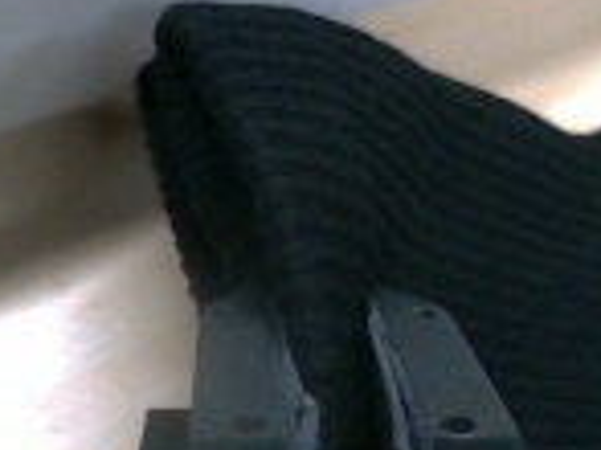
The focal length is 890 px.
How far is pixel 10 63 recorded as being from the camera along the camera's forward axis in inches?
4.86

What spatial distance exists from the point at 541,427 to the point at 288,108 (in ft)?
0.225

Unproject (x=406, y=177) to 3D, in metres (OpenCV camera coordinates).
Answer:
(0.015, -0.007, 0.134)

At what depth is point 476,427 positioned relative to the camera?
7.8cm

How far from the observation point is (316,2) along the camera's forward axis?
0.161 meters

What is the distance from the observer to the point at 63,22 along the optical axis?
0.392ft

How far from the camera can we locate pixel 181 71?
0.118 meters

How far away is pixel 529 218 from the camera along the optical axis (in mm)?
165

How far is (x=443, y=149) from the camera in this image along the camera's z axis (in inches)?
5.77

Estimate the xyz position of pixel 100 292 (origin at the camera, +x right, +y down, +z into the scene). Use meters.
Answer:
(-0.034, 0.011, 0.148)

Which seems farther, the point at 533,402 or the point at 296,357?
the point at 533,402

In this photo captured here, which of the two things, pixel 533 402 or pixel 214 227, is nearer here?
pixel 214 227

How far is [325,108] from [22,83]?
0.048 metres

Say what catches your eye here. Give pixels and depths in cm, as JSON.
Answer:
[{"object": "ribbed cuff", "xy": [598, 227], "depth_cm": 17.6}]

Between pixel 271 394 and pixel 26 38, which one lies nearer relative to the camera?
pixel 271 394

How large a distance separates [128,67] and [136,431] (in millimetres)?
60

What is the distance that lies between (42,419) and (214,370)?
0.063m

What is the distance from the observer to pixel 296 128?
11.0cm
